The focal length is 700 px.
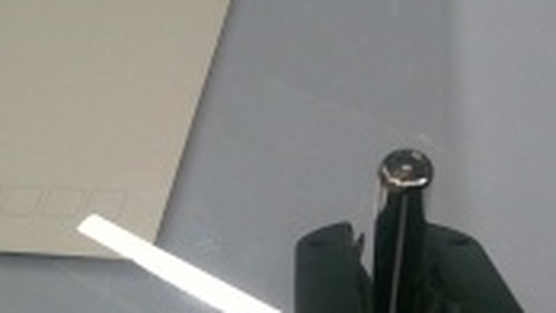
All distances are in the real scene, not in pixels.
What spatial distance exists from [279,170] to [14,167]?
0.067 metres

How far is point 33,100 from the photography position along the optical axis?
19.8 centimetres

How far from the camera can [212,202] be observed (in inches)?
6.62

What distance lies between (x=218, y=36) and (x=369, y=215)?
8.0 centimetres

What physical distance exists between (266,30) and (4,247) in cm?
9.7

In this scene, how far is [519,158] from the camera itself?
0.171m

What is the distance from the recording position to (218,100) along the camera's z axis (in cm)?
19.3

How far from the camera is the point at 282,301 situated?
0.147 metres

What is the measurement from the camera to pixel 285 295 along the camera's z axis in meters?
0.148

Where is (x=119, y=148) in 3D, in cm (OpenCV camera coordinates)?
(-4.0, -0.2, 18.2)

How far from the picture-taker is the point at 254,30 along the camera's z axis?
213mm

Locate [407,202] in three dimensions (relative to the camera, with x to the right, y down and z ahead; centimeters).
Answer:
(1.7, 0.6, 8.9)

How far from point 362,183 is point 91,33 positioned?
100 millimetres

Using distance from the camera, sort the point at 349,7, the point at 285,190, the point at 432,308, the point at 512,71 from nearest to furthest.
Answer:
the point at 432,308 < the point at 285,190 < the point at 512,71 < the point at 349,7

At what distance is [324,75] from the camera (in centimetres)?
19.8

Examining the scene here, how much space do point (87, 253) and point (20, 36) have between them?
0.089 metres

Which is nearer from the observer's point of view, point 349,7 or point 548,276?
point 548,276

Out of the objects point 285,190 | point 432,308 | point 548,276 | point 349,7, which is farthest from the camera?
point 349,7

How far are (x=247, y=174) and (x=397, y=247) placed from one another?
0.281ft

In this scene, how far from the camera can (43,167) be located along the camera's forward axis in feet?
0.591

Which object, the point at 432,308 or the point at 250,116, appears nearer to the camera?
the point at 432,308

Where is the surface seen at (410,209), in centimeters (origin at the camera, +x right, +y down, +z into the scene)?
(1.7, 0.7, 9.0)
